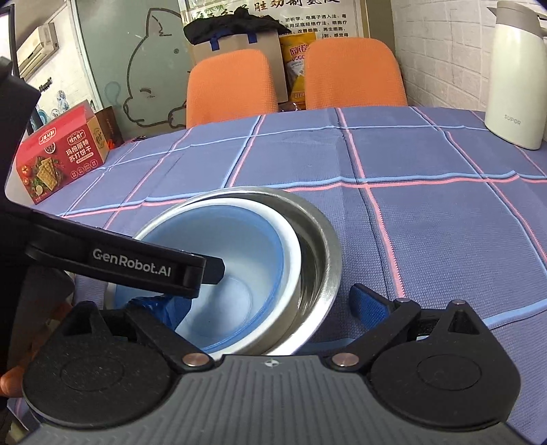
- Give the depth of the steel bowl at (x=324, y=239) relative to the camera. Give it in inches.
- 4.9 inches.
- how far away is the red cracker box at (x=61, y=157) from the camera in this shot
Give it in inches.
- 16.1 inches.
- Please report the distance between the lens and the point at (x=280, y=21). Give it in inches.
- 38.7 inches.
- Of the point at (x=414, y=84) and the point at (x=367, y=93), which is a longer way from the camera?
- The point at (x=414, y=84).
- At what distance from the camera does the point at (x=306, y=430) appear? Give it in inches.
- 1.4 inches.
